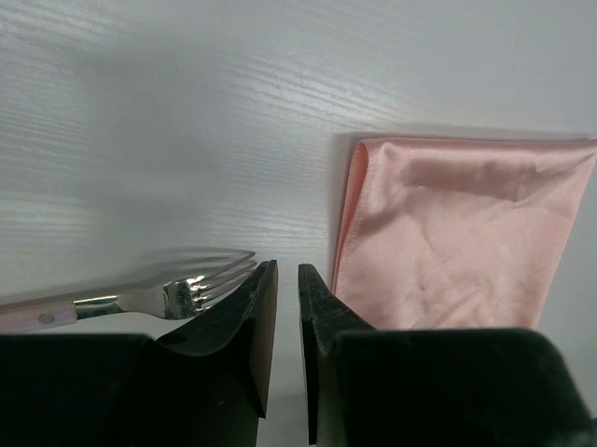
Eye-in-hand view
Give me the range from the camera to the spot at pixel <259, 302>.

About 100 mm.

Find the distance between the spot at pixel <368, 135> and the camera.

About 229 mm.

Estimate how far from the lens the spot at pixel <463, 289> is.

About 320 mm.

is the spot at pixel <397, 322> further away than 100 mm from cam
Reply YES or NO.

YES.

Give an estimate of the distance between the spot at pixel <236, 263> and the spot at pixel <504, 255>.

About 246 mm.

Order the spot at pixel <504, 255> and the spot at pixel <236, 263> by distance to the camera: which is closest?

The spot at pixel <236, 263>.

